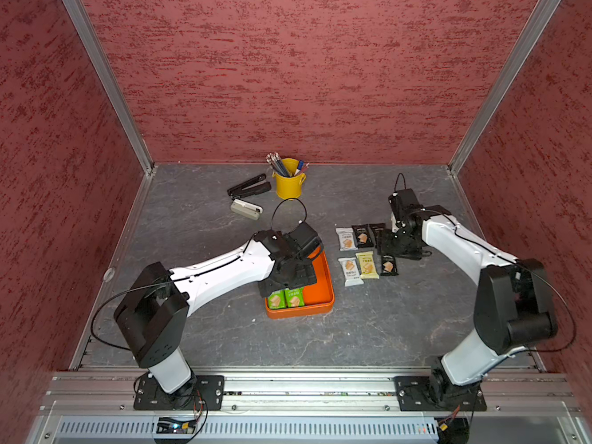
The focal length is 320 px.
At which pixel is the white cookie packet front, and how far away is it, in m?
(349, 269), 0.947 m
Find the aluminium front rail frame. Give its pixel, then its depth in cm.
(286, 417), 76.8 cm
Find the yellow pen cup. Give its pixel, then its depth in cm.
(289, 186), 109.9 cm
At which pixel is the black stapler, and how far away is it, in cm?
(259, 184), 114.2 cm
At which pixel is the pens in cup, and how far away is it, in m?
(273, 158), 1.013 m
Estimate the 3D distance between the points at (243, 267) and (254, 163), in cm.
77.3
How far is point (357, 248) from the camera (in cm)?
99.7
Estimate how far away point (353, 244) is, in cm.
99.9
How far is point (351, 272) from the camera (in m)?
0.946
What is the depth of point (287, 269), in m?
0.633
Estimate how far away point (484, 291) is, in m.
0.484
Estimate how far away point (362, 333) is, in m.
0.846
